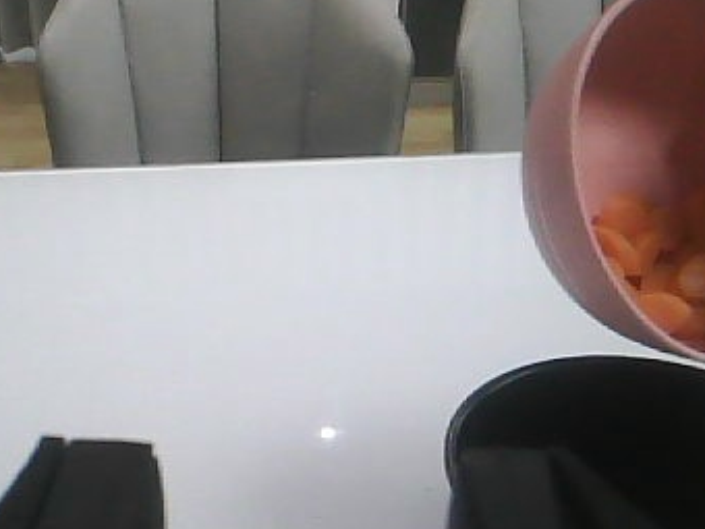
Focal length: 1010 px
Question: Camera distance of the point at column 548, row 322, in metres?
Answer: The camera is 0.696 m from the point at column 548, row 322.

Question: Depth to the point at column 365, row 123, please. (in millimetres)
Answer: The depth is 1346 mm.

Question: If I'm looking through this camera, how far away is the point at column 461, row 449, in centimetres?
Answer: Roughly 42.5 cm.

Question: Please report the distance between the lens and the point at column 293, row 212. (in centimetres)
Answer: 85.2 cm.

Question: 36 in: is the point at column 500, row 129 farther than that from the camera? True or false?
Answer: True.

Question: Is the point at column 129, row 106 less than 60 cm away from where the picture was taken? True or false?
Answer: False.

